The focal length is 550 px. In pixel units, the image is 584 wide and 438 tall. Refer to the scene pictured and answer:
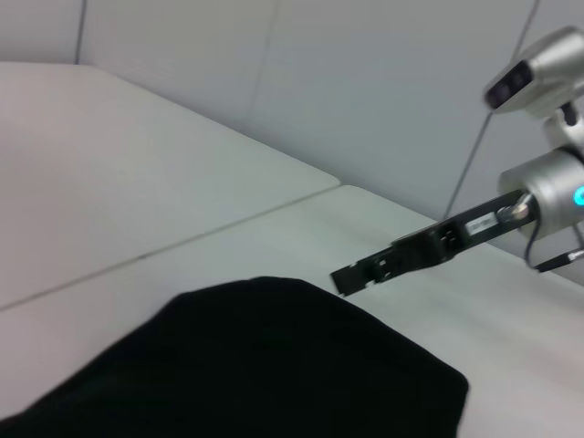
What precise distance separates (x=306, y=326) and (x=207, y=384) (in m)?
0.117

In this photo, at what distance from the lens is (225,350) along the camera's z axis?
1.350 feet

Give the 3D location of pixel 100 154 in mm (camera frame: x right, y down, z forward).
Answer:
(-229, -84, 693)

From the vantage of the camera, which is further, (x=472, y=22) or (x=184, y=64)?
(x=184, y=64)

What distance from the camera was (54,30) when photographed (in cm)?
100.2

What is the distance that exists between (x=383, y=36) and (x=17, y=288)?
0.643 meters

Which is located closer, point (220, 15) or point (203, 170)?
point (203, 170)

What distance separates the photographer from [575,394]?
503 mm

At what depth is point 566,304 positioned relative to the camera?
0.696 meters

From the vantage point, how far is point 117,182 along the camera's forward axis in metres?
0.634

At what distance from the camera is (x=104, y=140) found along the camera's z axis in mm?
743

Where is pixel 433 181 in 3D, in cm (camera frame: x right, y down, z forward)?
(23.0, -6.3, 86.4)

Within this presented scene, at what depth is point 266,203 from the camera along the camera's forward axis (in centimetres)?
71.8

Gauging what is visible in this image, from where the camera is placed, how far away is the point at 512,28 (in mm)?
766

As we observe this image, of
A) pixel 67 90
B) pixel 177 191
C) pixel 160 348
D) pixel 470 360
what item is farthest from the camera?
pixel 67 90

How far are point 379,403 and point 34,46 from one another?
0.888 meters

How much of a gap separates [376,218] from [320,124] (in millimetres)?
219

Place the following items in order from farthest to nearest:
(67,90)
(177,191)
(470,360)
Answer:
(67,90) → (177,191) → (470,360)

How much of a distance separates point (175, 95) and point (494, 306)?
0.679 meters

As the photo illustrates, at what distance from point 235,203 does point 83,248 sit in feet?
0.774

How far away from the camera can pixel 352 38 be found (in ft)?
2.838

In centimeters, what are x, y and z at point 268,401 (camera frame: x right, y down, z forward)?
(-1.1, 12.1, 37.4)
